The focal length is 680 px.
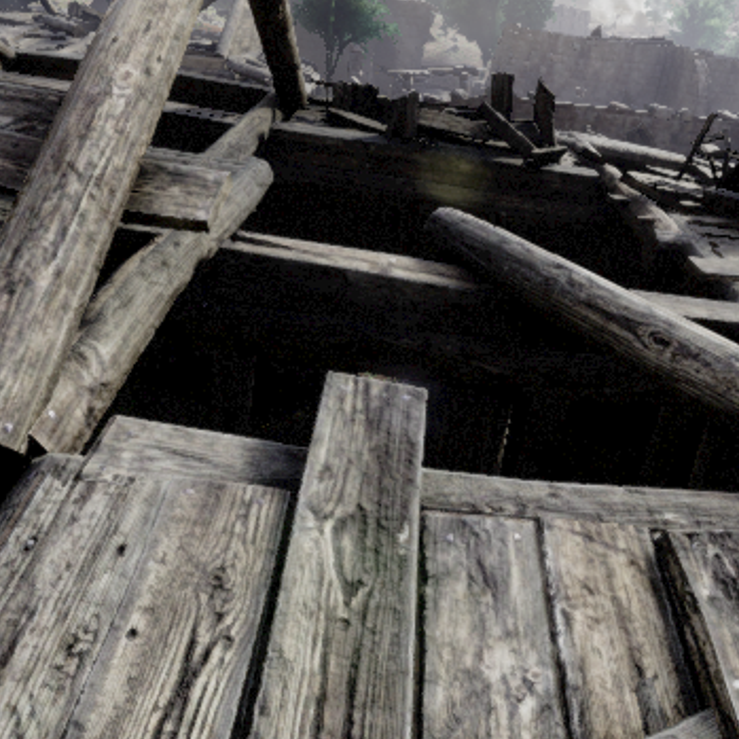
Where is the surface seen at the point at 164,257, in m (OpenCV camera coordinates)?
(-1.34, -0.77, 4.57)

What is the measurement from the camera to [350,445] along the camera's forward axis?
296 cm

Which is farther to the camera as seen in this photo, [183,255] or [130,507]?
[183,255]

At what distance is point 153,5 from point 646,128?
71.5 feet

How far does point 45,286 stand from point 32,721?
169 cm

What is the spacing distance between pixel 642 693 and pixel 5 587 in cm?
219

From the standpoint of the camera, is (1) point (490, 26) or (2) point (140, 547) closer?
(2) point (140, 547)

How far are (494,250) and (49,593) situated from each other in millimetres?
3559

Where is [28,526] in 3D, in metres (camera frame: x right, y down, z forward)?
(-1.22, 0.54, 2.70)

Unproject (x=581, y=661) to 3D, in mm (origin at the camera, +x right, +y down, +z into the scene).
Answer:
(760, 1007, 2501)

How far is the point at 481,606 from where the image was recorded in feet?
8.60

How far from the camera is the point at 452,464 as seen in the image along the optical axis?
5736mm

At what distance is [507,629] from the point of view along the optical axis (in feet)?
8.41

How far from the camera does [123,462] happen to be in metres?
2.96

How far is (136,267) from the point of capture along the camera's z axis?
14.3 ft

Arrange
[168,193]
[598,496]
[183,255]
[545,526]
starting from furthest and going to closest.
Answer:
[183,255] > [168,193] > [598,496] > [545,526]

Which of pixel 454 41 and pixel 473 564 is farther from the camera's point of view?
pixel 454 41

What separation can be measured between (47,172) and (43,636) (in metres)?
2.07

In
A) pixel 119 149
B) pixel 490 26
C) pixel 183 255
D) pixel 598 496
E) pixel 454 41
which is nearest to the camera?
pixel 598 496

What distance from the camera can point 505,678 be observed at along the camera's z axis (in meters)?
2.44

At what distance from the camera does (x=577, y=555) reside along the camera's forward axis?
281cm

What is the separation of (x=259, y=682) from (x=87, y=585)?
0.71 m

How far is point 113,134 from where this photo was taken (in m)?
3.50
